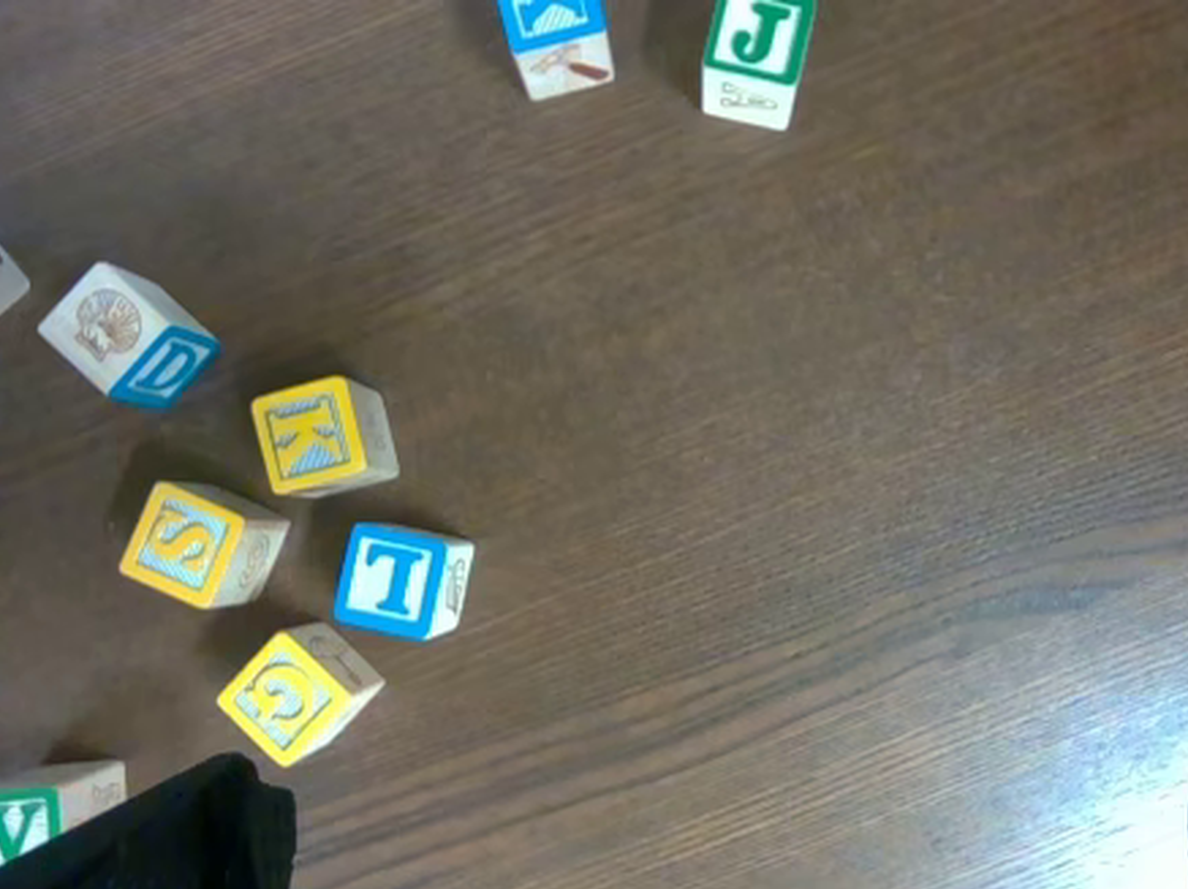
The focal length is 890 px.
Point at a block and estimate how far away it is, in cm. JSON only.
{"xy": [120, 330], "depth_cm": 26.9}
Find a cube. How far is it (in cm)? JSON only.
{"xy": [205, 542], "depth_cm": 26.6}
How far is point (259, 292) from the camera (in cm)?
30.2
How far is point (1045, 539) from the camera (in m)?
0.295
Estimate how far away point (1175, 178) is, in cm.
30.1
